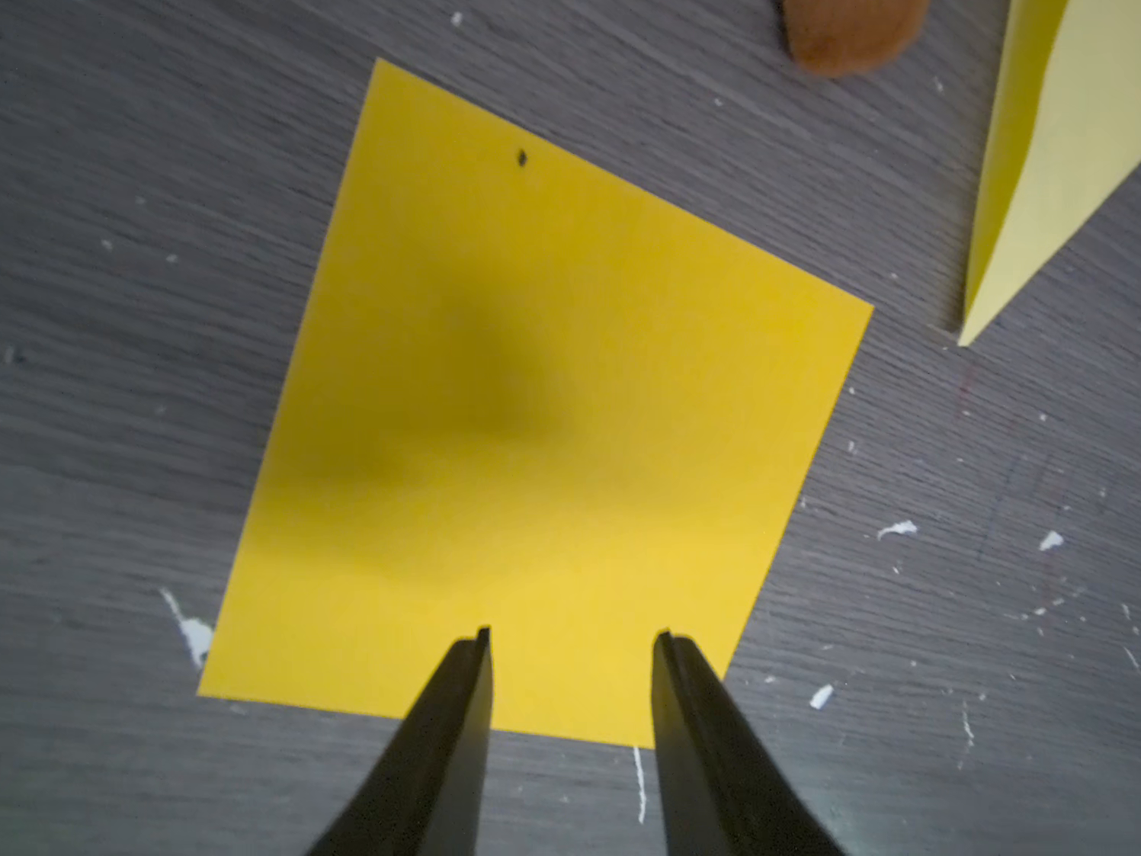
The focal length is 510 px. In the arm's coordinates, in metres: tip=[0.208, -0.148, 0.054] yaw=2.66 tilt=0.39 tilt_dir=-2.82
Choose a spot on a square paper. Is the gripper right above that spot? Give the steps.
Square paper: at (531, 418)
Where the gripper would land: (517, 553)
Gap right in the picture ~ 0.004 m
Gap up in the picture ~ 0.035 m
Picture right, in the arm's axes = (cos(yaw), sin(yaw)) = (cos(2.66), sin(2.66)) = (-0.886, 0.463)
Picture up, in the arm's axes = (-sin(yaw), cos(yaw)) = (-0.463, -0.886)
Move = gap right * picture right + gap up * picture up = 0.004 * (-0.886, 0.463) + 0.035 * (-0.463, -0.886) = (-0.020, -0.029) m
Goal = tip + move = (0.208, -0.148) + (-0.020, -0.029) = (0.188, -0.177) m
Length of the move = sqrt((-0.020)**2 + (-0.029)**2) = 0.035 m
Lined up (within 0.02 m)? 0.035 >= 0.02, so no
